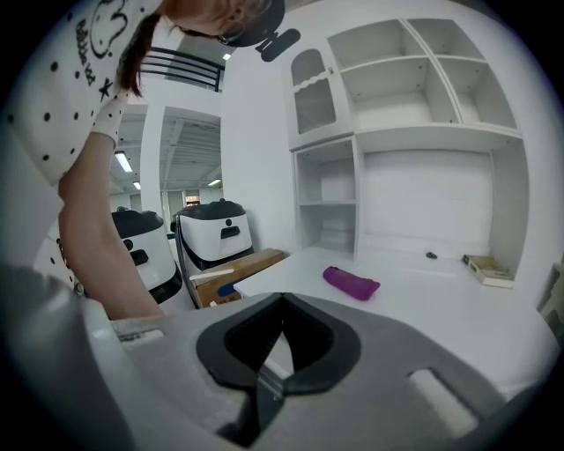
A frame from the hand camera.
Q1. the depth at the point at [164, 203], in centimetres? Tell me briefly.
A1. Depth: 489.6 centimetres.

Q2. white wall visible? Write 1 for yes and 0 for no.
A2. 1

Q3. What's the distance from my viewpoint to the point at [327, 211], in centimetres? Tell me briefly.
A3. 76.8 centimetres, roughly.

